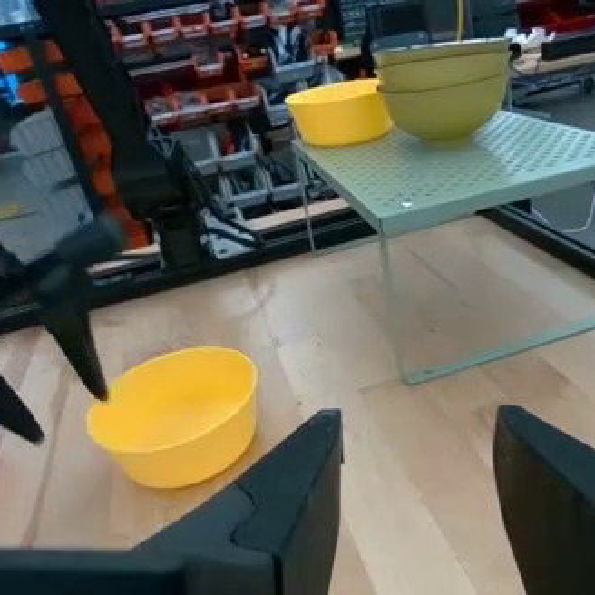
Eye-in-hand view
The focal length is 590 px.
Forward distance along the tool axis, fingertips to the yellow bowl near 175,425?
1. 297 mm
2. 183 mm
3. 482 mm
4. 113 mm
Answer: 1. 297 mm
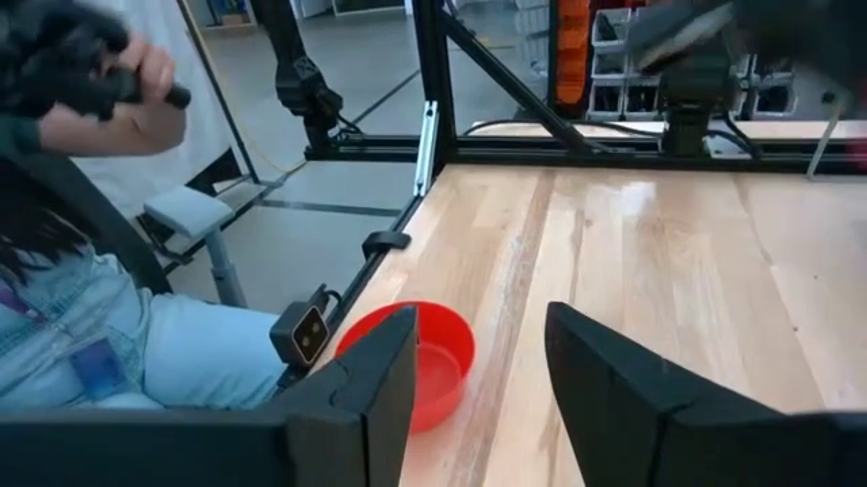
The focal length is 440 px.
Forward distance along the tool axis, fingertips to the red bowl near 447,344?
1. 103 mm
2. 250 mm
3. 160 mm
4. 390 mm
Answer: 2. 250 mm
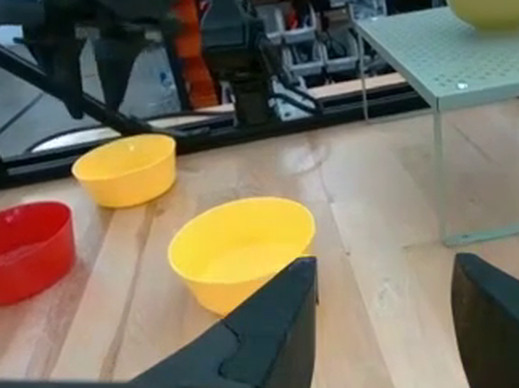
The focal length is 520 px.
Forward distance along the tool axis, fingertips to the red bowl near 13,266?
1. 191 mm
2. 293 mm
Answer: 2. 293 mm
